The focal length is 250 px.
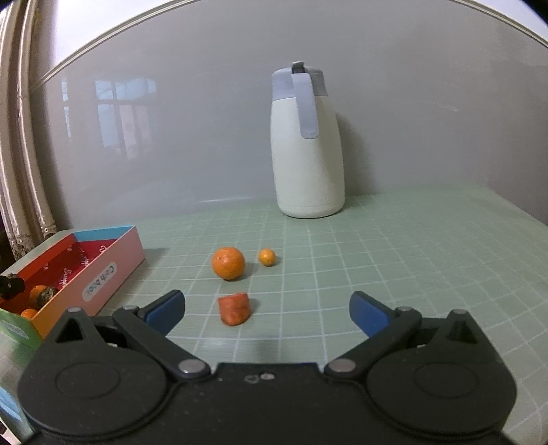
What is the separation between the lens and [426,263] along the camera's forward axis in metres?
0.269

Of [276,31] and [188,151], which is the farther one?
[188,151]

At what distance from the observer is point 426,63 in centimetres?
40.1

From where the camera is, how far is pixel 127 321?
7.5cm

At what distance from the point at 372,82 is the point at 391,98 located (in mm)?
53

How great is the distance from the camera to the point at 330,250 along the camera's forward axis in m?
0.337

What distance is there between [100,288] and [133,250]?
0.094 m

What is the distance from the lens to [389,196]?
0.502m

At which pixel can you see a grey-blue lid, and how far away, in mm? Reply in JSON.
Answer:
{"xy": [283, 85], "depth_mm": 371}

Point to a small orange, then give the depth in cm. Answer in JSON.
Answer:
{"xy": [266, 257], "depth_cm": 31.5}

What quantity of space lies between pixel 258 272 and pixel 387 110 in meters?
0.441

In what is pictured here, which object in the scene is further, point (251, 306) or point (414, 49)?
point (414, 49)

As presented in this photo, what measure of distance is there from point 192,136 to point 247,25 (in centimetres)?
28.9

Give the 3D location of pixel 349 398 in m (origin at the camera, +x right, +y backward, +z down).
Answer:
(0.018, -0.045, 0.036)

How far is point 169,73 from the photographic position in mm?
477

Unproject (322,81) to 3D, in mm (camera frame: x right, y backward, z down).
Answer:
(92, -377, -262)

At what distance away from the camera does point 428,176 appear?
503 millimetres

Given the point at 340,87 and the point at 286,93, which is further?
the point at 340,87

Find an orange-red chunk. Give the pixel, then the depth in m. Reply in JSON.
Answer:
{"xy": [234, 308], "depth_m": 0.228}

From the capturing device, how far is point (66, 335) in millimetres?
64
